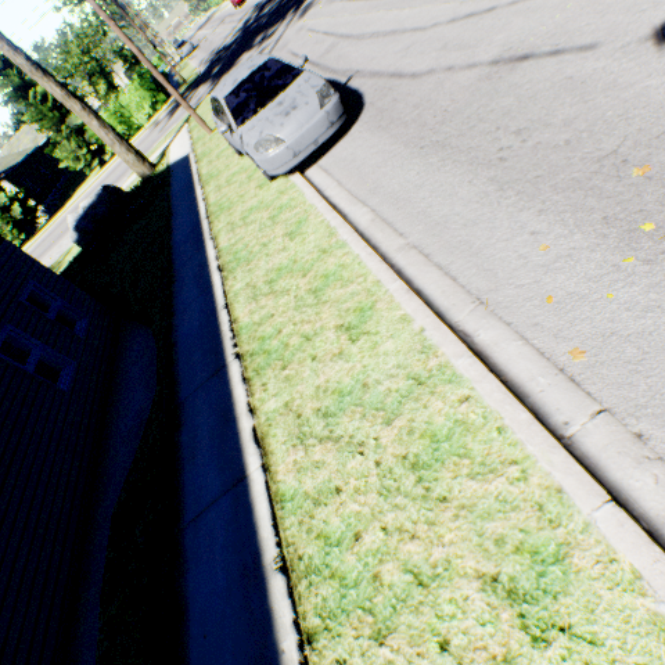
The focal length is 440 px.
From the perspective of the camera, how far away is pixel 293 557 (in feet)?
11.3

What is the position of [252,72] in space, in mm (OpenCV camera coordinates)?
(-1589, -5139, 8458)

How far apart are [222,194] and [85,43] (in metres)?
39.6

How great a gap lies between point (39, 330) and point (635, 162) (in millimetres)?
10783

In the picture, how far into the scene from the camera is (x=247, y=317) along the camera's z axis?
236 inches

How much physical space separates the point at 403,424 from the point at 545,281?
5.33ft

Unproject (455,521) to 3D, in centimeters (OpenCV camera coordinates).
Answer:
(77, 119, 291)

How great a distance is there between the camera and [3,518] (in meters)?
6.35

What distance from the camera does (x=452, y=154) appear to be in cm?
552

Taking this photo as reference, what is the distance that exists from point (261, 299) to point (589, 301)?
3947 mm

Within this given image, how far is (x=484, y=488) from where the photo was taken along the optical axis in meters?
2.92

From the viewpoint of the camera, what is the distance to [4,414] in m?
7.45

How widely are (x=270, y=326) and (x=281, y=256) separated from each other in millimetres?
1366

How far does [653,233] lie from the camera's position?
3358 millimetres

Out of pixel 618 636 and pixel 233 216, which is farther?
pixel 233 216

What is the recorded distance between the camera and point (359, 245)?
5.37 meters

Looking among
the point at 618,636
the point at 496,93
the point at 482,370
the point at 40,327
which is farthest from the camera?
the point at 40,327

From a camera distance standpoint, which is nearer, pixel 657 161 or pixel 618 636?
pixel 618 636

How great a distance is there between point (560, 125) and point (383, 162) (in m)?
2.48

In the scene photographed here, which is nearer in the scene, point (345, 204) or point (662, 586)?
point (662, 586)

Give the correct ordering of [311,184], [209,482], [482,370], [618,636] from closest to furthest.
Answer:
[618,636], [482,370], [209,482], [311,184]

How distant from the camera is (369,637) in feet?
9.25

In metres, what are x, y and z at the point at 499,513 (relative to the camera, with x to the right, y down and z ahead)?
(1.00, 1.09, 2.79)
